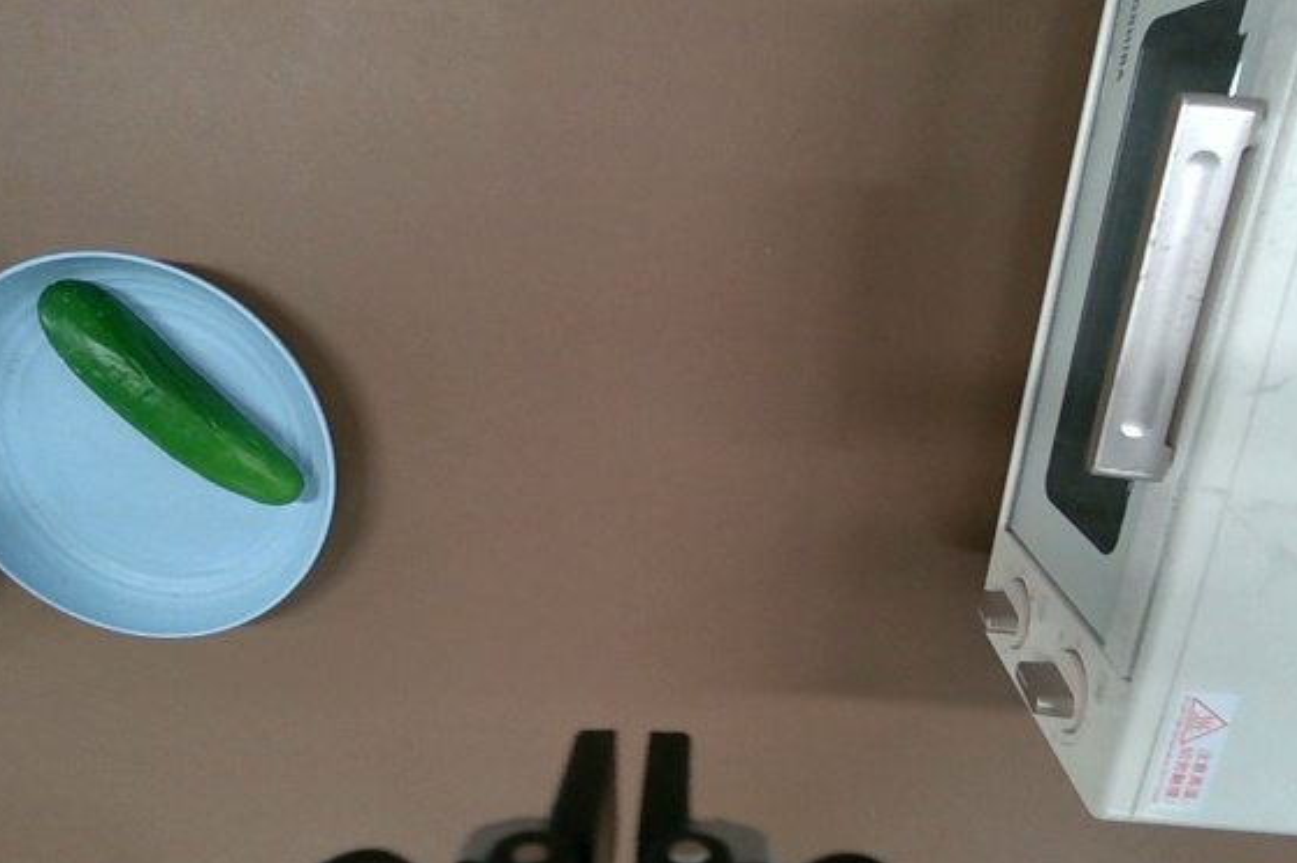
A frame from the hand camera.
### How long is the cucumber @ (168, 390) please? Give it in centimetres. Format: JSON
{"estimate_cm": 15.9}

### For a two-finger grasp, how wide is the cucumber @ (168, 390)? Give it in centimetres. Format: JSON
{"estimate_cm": 4.3}

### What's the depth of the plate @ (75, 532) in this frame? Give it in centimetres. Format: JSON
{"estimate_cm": 52.4}

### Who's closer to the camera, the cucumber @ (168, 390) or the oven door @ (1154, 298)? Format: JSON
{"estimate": "oven door"}

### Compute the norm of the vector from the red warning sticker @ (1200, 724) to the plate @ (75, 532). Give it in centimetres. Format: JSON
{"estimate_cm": 59.4}

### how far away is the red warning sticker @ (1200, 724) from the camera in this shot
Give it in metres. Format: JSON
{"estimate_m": 0.343}

